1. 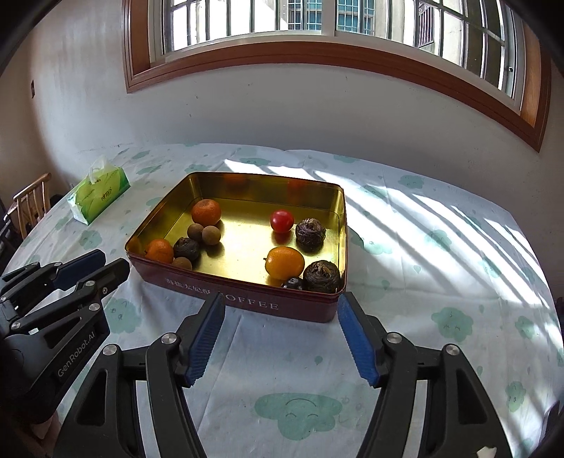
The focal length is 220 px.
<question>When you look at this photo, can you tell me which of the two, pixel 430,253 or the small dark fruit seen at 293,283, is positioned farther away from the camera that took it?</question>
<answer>pixel 430,253</answer>
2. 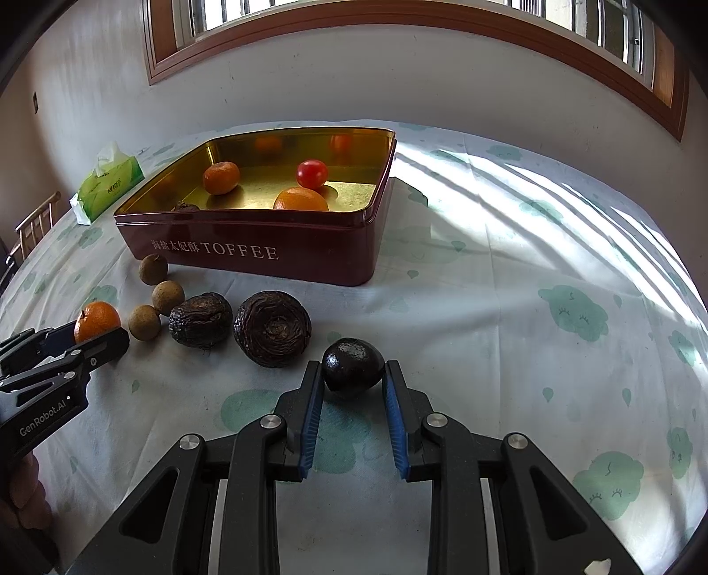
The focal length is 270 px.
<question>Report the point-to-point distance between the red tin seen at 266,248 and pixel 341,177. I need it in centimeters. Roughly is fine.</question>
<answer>15 centimetres</answer>
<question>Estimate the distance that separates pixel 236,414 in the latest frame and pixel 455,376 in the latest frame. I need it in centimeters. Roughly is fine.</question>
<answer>11 centimetres</answer>
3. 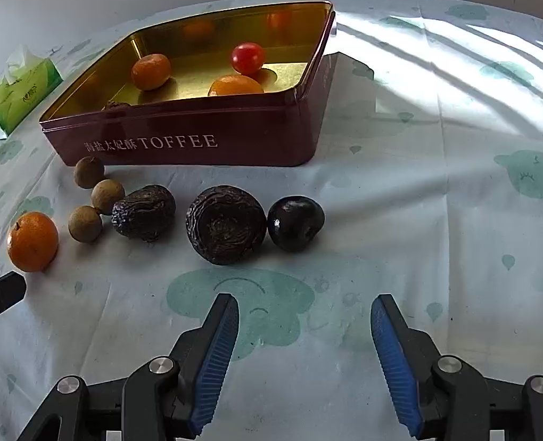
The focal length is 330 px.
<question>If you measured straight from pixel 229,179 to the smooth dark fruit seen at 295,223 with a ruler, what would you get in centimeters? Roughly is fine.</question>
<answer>7 centimetres</answer>
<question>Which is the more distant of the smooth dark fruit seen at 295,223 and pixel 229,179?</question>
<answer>pixel 229,179</answer>
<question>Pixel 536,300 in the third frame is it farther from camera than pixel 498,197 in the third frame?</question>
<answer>no</answer>
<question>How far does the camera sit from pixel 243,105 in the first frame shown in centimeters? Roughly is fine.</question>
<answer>56 centimetres</answer>
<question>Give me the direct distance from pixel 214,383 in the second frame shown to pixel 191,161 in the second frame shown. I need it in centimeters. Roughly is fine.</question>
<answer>27 centimetres</answer>
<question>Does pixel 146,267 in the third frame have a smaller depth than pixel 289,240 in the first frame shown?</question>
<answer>yes</answer>
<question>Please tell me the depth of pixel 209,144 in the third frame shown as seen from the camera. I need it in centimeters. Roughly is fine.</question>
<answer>20 centimetres</answer>
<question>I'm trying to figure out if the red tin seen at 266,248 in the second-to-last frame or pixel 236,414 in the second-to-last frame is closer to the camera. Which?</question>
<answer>pixel 236,414 in the second-to-last frame</answer>
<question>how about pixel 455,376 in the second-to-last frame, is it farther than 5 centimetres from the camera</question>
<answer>yes</answer>
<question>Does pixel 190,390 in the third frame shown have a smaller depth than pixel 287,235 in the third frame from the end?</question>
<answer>yes</answer>
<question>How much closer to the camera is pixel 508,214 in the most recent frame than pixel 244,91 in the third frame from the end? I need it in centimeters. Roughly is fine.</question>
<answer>38 centimetres</answer>
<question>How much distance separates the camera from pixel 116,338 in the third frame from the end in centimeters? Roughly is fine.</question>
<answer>17 centimetres</answer>
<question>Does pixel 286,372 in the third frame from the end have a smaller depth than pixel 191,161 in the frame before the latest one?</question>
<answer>yes</answer>
